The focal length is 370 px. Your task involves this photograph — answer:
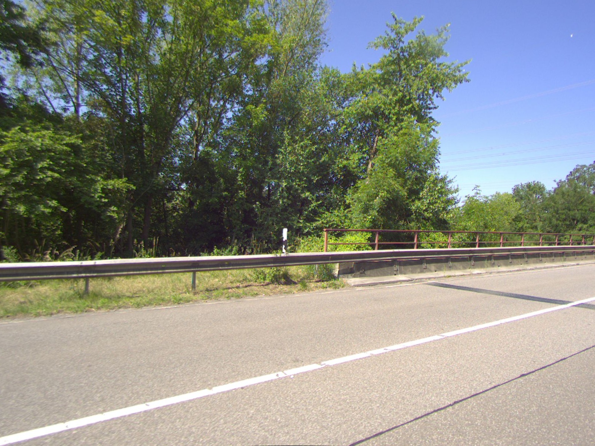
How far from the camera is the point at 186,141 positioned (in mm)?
23203

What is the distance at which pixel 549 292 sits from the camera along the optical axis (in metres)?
8.57

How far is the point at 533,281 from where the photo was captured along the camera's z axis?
33.5 feet

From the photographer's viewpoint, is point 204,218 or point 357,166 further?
point 357,166

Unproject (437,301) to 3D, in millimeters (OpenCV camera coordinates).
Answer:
(2822, 1532, 7387)

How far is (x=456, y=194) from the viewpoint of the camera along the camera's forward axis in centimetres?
2013

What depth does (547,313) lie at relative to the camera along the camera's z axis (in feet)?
21.2

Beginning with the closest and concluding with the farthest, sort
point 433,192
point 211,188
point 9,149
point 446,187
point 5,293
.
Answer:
point 5,293 → point 9,149 → point 433,192 → point 211,188 → point 446,187

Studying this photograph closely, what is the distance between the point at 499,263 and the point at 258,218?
34.5ft

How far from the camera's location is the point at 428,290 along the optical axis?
28.4 ft

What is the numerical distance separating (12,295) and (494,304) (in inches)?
369

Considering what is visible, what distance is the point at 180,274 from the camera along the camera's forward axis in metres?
9.71

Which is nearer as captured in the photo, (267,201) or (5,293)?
(5,293)

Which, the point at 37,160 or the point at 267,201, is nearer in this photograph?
the point at 37,160

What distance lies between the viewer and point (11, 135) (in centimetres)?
925

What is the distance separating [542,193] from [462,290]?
6201cm

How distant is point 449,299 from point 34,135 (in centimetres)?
1097

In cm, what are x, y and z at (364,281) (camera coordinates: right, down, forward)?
(176, 150, 968)

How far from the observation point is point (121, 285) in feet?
26.6

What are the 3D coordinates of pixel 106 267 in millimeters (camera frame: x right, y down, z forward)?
(-3599, 797, 6871)

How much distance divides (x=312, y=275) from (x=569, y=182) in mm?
59424

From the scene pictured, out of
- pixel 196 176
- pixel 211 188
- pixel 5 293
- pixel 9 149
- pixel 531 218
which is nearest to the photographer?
pixel 5 293

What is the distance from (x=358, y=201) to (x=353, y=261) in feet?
27.0
